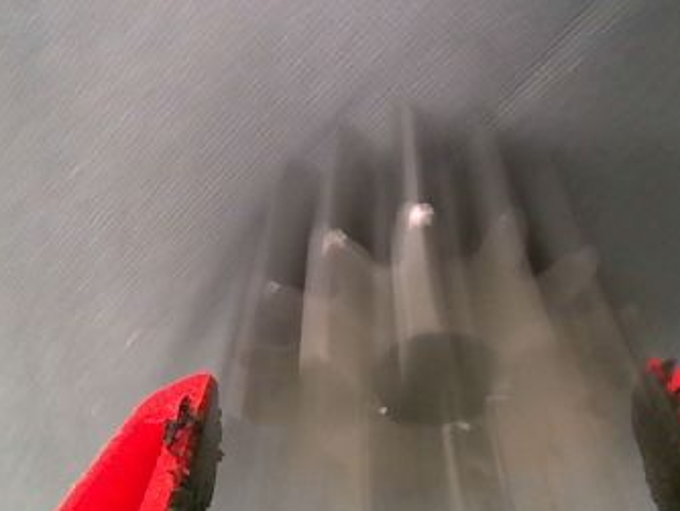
Q1. From the camera, how far is the point at 106,402 in centimeters? Roughly is fine.
A1. 14 centimeters.

Q2. Work out how far the point at 115,402 is from the point at 332,51. Give it in centimeters. Roughly is fine.
A2. 7 centimeters.

Q3. Distance between the point at 53,151 and the point at 585,33 please
Give it in centimeters. Roughly is fine.
A3. 7 centimeters.

Q4. nearer the camera? the point at 55,17 or the point at 115,402
A4. The point at 55,17.

Q5. Are the camera and the point at 332,51 less than 5 centimeters apart? Write 1 for yes and 0 for no.
A5. 0

Q6. How much distance lies between the point at 676,37 and the point at 55,17, point to point in centimeters? Roughly is fine.
A6. 8 centimeters.

